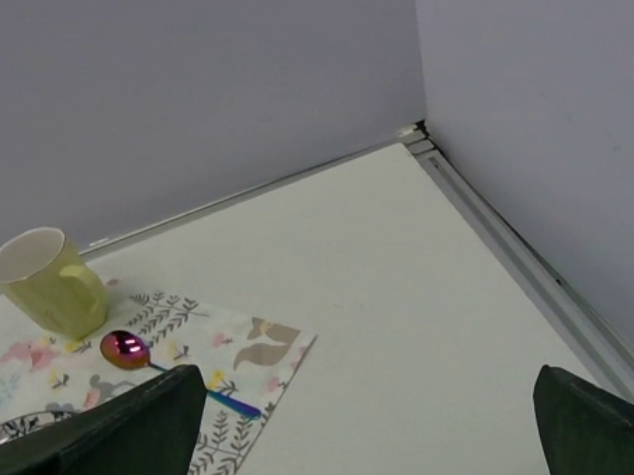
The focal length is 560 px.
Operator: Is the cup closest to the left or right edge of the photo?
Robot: left
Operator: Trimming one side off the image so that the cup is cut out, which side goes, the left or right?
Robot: left
